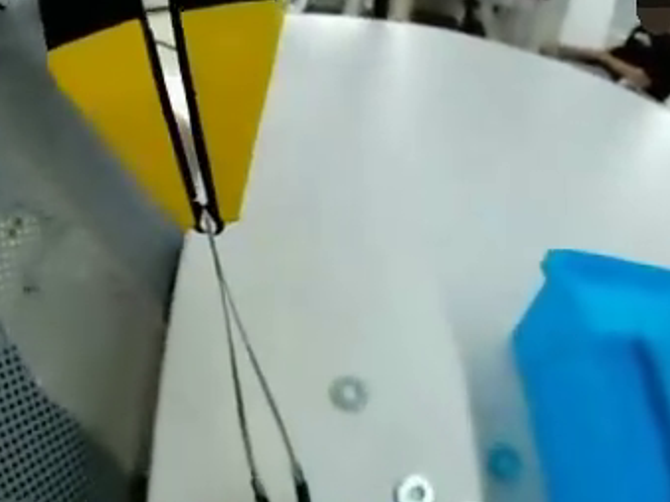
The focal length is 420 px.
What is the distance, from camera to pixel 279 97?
356 millimetres

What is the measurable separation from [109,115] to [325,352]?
13.6 cm

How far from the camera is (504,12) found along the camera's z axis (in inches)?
69.19

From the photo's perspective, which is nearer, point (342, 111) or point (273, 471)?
point (273, 471)

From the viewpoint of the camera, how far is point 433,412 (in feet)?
0.542

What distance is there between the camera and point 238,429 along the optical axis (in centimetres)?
14.9

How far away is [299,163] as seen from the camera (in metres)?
0.282

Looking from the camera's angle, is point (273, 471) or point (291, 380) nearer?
point (273, 471)

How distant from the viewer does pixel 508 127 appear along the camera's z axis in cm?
38.0

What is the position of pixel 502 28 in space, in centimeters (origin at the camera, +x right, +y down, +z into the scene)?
(88.1, -116.0, 181.6)

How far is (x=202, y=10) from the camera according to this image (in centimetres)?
7.3

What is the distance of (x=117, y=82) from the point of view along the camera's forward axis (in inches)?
2.78

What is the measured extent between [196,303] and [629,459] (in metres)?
0.231

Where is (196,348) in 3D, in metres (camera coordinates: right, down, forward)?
(-0.060, 0.042, 0.172)

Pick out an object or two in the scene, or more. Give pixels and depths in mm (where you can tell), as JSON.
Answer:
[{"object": "blue container", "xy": [645, 447]}, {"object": "thin metal tweezers", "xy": [305, 495], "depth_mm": 134}]

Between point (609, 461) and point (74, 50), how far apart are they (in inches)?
7.42

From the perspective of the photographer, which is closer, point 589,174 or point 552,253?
point 552,253

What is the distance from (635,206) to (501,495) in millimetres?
324
